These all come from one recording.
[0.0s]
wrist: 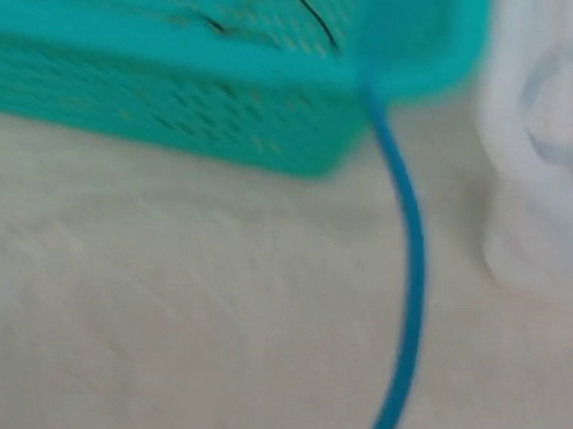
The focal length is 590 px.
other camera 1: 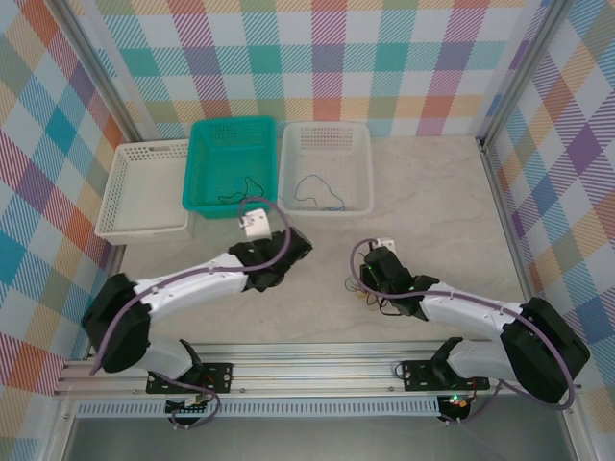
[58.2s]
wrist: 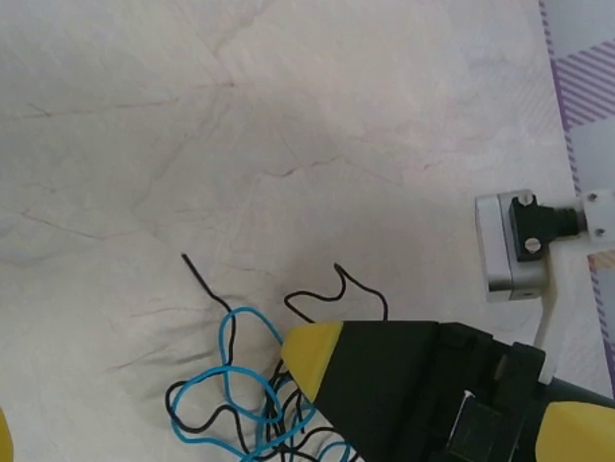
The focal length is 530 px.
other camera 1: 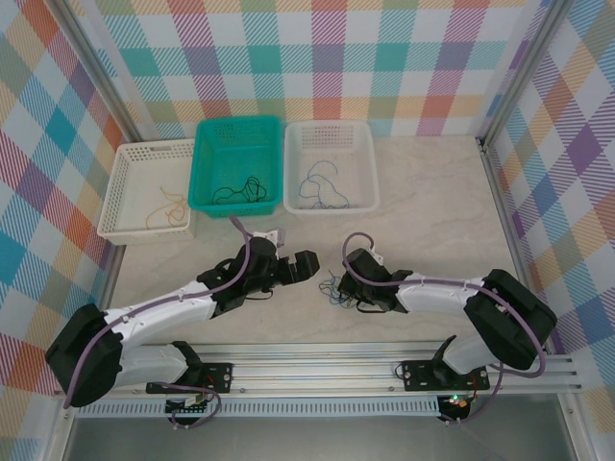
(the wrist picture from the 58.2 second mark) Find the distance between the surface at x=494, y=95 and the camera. 48.8 centimeters.
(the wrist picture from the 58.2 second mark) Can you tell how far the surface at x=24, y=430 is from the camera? 16.8 centimeters.
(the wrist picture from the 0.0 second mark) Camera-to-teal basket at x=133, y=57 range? 19.0 centimeters.
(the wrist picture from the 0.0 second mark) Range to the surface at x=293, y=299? 25.9 centimeters.
